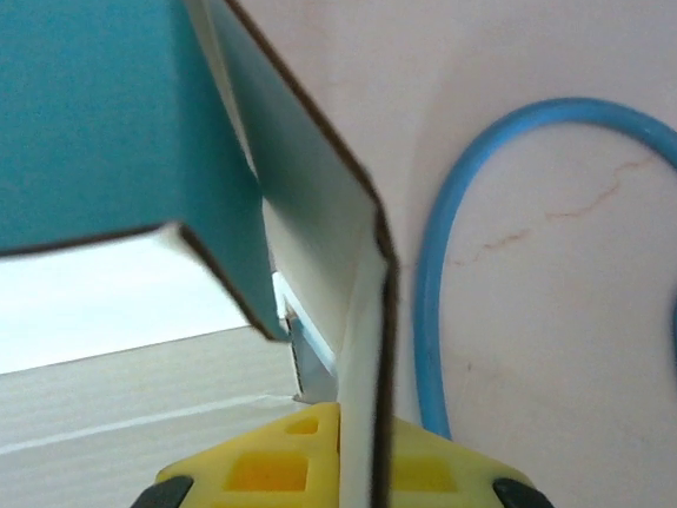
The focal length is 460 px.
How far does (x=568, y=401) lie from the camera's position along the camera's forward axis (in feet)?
0.52

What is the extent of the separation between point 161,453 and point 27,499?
42mm

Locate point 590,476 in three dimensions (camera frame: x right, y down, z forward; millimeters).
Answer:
(84, 74, 152)

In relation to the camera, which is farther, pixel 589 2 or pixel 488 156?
pixel 589 2

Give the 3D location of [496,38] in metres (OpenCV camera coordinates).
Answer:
(0.065, -0.089, 0.191)

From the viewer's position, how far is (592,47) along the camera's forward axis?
193 millimetres

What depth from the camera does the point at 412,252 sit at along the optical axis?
167 millimetres

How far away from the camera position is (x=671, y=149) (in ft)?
0.59

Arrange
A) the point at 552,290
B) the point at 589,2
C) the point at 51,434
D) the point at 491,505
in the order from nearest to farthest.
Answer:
the point at 491,505 → the point at 51,434 → the point at 552,290 → the point at 589,2

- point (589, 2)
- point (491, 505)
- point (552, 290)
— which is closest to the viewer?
point (491, 505)

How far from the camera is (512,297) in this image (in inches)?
6.51

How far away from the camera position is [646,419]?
0.16m

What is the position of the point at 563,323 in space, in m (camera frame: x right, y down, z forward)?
(0.080, 0.025, 0.164)

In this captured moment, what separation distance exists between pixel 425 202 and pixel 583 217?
61 millimetres

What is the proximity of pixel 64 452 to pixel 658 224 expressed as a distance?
0.22 meters

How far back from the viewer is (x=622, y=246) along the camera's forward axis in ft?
0.57

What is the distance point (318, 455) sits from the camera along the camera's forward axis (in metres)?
0.07

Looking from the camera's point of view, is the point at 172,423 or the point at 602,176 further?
the point at 602,176

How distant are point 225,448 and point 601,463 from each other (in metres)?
0.14

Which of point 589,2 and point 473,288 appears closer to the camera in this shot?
point 473,288

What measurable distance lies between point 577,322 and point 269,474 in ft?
0.44

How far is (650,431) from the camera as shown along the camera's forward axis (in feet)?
0.51

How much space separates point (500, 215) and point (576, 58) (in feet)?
0.26
